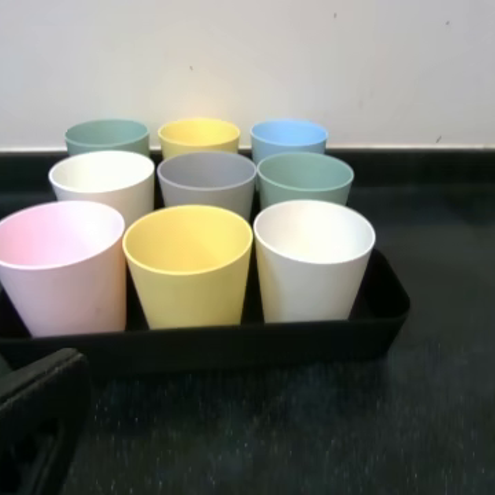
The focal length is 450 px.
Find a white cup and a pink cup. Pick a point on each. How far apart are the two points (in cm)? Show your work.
White cup: pixel (312, 234), depth ≈ 30.9 cm
Pink cup: pixel (54, 249), depth ≈ 28.0 cm
Gap across the image ≈ 16.5 cm
Depth gap = 30.9 - 28.0 = 2.9 cm
Distance = √(gap across the image² + depth gap²) = √(16.5² + 2.9²) = 16.8 cm
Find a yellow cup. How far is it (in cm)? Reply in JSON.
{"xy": [187, 242], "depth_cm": 29.4}
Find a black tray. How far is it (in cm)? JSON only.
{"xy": [136, 351], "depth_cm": 26.2}
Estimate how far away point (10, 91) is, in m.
0.43
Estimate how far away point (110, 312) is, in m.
0.27
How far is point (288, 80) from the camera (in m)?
0.46
